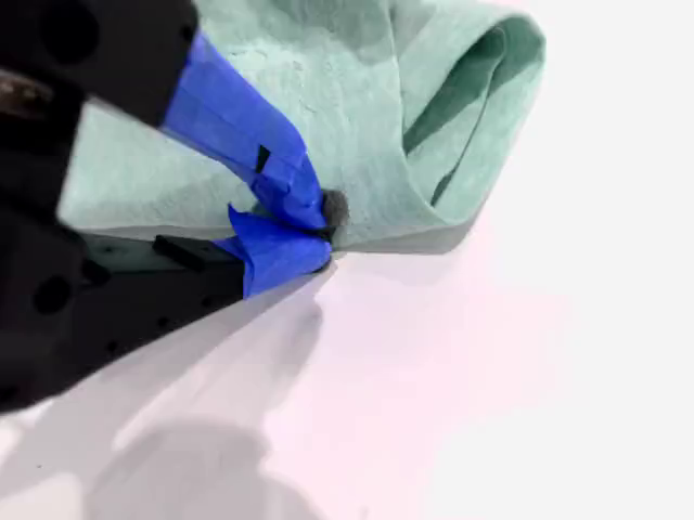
The camera depth at point (30,494) is 145 millimeters.
The 3D distance between point (579,328) and point (254,456) comes to 97 millimeters.
The 3D distance between point (480,249) and point (552,16) comes to 104 millimeters.
Point (579,328) has a depth from the camera of 126 millimeters.
Point (666,16) lies at roughly 163 millimeters from the camera.
From the viewpoint of this photo, point (480,249) is 142 millimeters away.
